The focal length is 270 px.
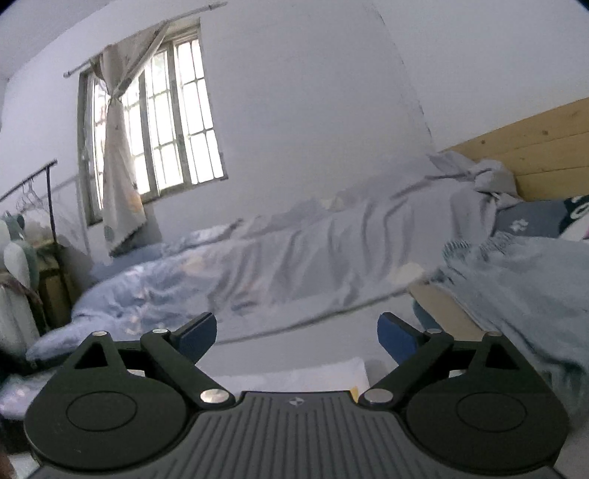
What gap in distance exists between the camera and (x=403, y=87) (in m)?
1.348

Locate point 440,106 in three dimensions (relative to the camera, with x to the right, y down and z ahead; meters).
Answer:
(0.755, -0.698, 1.185)

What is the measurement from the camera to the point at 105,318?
834 mm

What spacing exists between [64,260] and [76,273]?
0.123 m

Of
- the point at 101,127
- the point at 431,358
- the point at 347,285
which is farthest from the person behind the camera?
the point at 101,127

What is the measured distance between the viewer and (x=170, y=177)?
4.875ft

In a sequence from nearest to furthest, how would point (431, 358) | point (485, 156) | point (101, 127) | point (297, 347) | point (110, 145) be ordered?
point (431, 358) → point (297, 347) → point (485, 156) → point (110, 145) → point (101, 127)

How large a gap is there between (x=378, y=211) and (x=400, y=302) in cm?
39.6

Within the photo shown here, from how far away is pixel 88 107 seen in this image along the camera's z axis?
1349 millimetres

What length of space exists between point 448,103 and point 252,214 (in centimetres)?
114.6

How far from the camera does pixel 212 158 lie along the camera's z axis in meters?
1.492

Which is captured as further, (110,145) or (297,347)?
(110,145)

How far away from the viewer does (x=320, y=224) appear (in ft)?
3.125

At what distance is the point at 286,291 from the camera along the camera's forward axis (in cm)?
77.5

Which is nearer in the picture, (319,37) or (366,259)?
(366,259)

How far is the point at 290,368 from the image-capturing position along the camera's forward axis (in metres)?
0.422

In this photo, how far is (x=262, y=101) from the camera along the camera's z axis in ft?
4.438

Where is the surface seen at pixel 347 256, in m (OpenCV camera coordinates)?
(0.158, 0.049, 0.817)

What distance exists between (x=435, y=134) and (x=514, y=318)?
1.384 metres

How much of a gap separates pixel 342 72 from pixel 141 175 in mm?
1278

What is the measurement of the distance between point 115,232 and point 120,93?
2.801ft

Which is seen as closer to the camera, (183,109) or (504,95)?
(504,95)

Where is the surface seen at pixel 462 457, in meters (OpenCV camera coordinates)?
(0.030, 0.039, 0.031)
